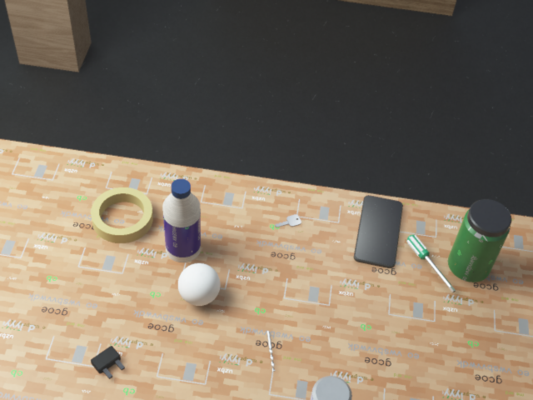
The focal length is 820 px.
Report the depth value at the key at column 290, row 222. [centimetres] Roughly is fine.
=> approximately 143 centimeters
Report the depth value at the bottle at column 181, row 222. [centimetres] Roughly is fine.
=> approximately 128 centimeters
Report the depth value at the ball at column 199, row 284. [centimetres] Roughly is fine.
=> approximately 127 centimeters
Report the depth value at the phone at column 378, row 232. [centimetres] Roughly is fine.
=> approximately 142 centimeters
Report the depth value at the spot at column 269, row 336. [centimetres] Roughly is fine.
=> approximately 129 centimeters
Report the depth value at the spot at column 186, row 219. [centimetres] Roughly is fine.
=> approximately 128 centimeters
Length of the straight line joining the bottle at column 181, row 222 and the ball at column 199, row 284? [centimetres] Roughly is fine.
=> approximately 10 centimeters
Let me know the depth of the spot at column 401, row 192. [centimetres] Roughly is fine.
=> approximately 239 centimeters
